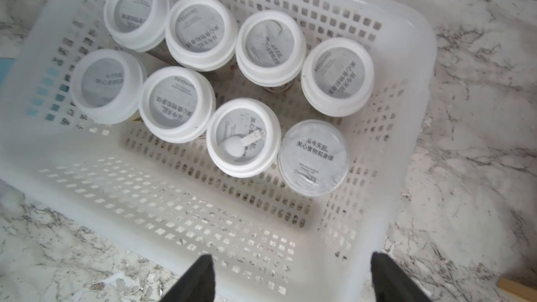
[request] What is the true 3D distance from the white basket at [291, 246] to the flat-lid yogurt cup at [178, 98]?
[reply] 187 millimeters.
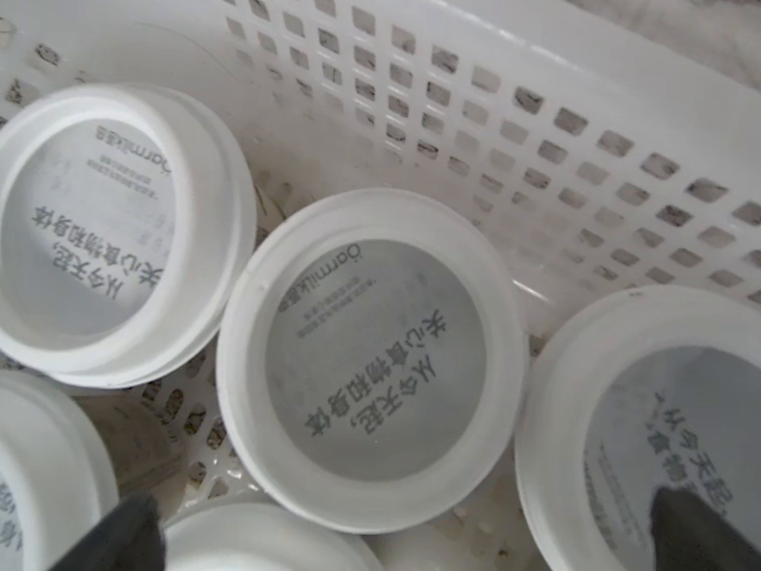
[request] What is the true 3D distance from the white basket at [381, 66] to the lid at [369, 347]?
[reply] 64 millimeters.
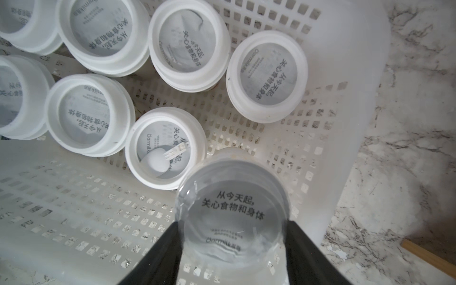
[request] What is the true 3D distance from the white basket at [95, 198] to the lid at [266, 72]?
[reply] 225 millimeters.
